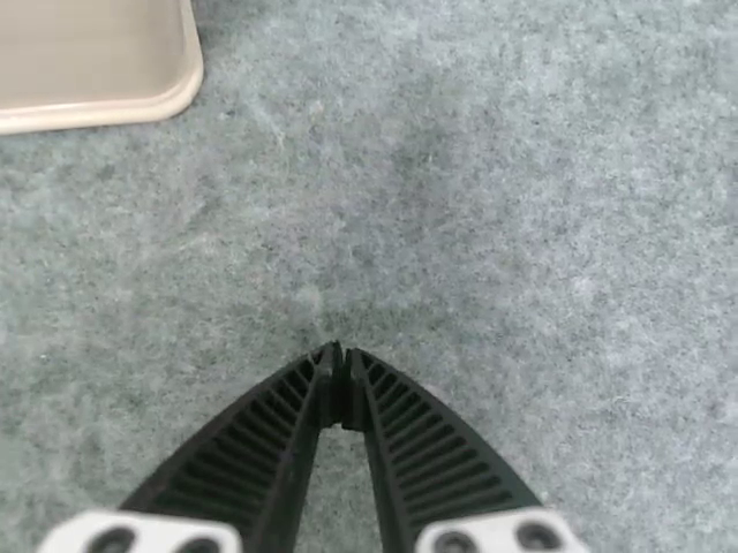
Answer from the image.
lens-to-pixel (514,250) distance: 16.3 centimeters
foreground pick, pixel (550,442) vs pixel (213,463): Pixel (213,463)
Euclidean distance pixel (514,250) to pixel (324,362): 7.6 centimeters
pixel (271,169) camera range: 15.3 centimeters
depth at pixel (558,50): 18.3 centimeters
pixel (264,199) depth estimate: 15.1 centimeters
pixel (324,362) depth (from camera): 11.9 centimeters
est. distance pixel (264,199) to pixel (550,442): 10.8 centimeters
